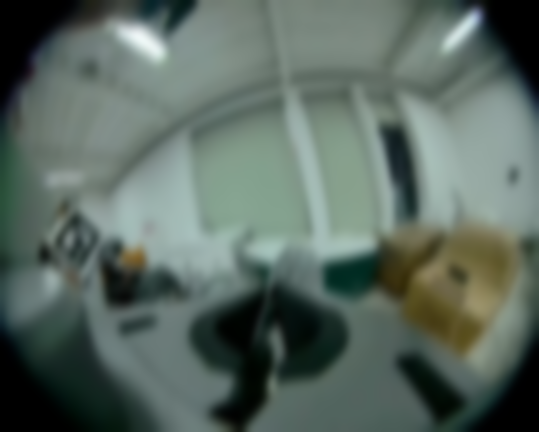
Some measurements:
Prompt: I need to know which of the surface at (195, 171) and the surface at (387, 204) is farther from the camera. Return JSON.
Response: {"result": "surface at (195, 171)"}

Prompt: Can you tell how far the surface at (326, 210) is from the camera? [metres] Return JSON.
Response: {"result_m": 1.61}

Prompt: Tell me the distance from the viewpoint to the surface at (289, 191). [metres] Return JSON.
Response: {"result_m": 1.65}

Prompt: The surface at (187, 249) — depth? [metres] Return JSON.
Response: {"result_m": 1.23}

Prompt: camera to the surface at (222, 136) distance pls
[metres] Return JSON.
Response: {"result_m": 1.62}

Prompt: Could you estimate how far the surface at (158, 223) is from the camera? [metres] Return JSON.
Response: {"result_m": 1.81}

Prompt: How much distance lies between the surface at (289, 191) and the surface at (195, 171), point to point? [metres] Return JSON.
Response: {"result_m": 1.48}

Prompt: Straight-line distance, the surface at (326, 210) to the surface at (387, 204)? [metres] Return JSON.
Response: {"result_m": 0.82}

